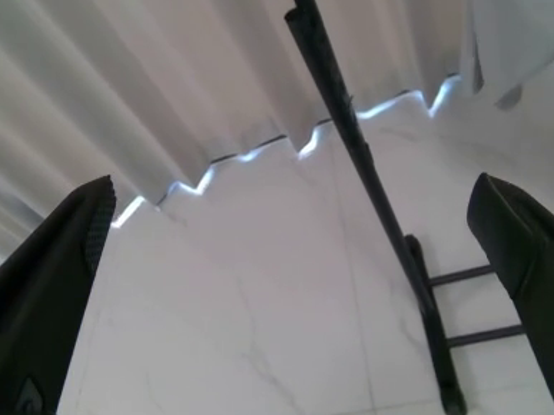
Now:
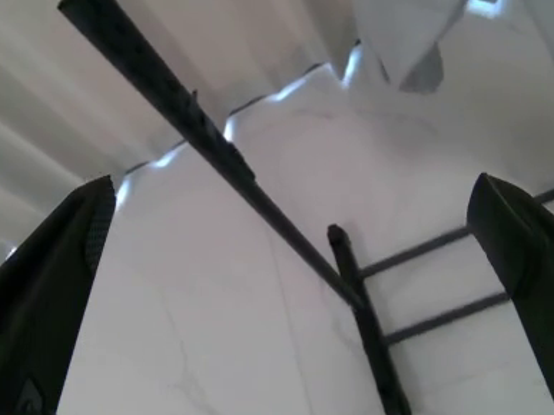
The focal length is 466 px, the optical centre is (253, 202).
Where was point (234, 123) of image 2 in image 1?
[320, 132]
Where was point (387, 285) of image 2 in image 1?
[455, 296]
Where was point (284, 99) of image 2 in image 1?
[372, 117]
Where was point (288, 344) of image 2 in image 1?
[355, 333]
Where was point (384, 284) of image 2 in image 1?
[452, 294]
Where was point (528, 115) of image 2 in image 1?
out of view
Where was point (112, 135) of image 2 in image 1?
[209, 126]
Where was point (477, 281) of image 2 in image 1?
hidden
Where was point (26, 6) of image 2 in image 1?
[168, 3]
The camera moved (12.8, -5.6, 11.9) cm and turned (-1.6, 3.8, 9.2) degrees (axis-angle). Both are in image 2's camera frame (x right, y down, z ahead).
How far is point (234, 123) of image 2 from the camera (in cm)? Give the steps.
Same point in image 1: (320, 132)
Lens distortion: small
With the camera's turn undone = (320, 132) rotated by (1.6, -3.8, -9.2) degrees = (276, 112)
Disparity in x = 276 - 234 = 42 px
Pixels from centre = 276 - 253 = 23 px
Depth = (focal length · move right - pixels from centre · move ahead) / disparity = (466 · 12.8 - 23 · 11.9) / 42 = (5964.8 - 273.7) / 42 = 5691.1 / 42 = 135.5 cm
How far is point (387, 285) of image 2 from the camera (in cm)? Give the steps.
Same point in image 1: (455, 296)
Lens distortion: small
With the camera's turn undone = (455, 296) rotated by (1.6, -3.8, -9.2) degrees = (430, 250)
Disparity in x = 430 - 387 = 43 px
Pixels from centre = 430 - 253 = 177 px
Depth = (focal length · move right - pixels from centre · move ahead) / disparity = (466 · 12.8 - 177 · 11.9) / 43 = (5964.8 - 2106.3) / 43 = 3858.5 / 43 = 89.7 cm
